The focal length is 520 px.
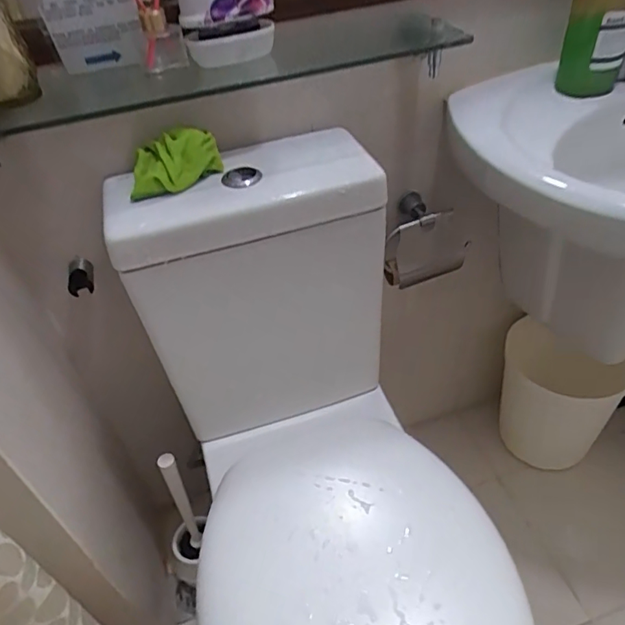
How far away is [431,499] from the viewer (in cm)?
65.3

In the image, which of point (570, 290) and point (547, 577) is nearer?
point (570, 290)

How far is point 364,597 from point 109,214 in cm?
50.5

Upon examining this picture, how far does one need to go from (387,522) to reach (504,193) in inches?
16.91

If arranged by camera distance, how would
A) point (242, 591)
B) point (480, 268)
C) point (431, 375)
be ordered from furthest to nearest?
1. point (431, 375)
2. point (480, 268)
3. point (242, 591)

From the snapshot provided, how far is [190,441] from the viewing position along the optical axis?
0.919 m

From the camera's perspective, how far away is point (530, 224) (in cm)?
66.7

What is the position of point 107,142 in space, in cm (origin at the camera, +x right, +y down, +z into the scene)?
(-24.4, -20.3, 61.9)

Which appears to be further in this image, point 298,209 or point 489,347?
point 489,347

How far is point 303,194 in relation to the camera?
0.593 m

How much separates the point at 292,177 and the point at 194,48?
0.168 meters

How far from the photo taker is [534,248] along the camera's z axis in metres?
0.731

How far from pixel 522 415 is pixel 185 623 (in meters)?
0.781

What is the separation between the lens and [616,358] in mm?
886

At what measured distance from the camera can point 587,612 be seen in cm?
92.6

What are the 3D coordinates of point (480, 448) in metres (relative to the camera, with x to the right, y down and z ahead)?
(0.414, 0.334, 1.277)

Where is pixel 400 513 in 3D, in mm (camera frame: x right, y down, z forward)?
(109, 247, 638)

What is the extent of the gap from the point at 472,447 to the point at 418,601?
2.528ft

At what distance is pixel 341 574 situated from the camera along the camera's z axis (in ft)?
1.937

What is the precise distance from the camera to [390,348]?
1013 millimetres

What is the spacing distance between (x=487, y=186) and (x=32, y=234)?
609mm

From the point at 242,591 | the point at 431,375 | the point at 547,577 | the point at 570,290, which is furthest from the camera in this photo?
the point at 431,375

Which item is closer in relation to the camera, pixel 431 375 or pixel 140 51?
pixel 140 51
